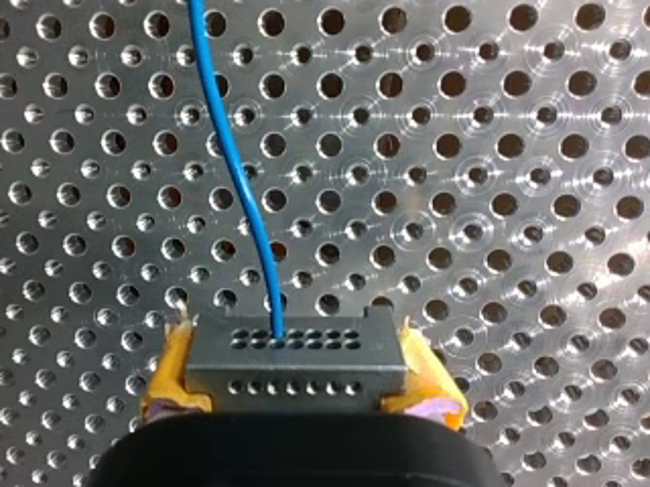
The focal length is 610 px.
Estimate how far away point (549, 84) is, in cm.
19.8
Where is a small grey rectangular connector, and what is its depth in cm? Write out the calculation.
Pixel: (328, 370)
Opposite edges: (187, 370), (402, 357)
Size in the image = √((402 - 187)² + (370 - 357)²) = 215 px
Real size ≈ 4.0 cm
Distance from the camera = focal length · real size / size in the image = 610 · 4.0 / 215 = 11.3 cm
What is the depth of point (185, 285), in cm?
23.9
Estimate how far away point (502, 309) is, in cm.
22.5
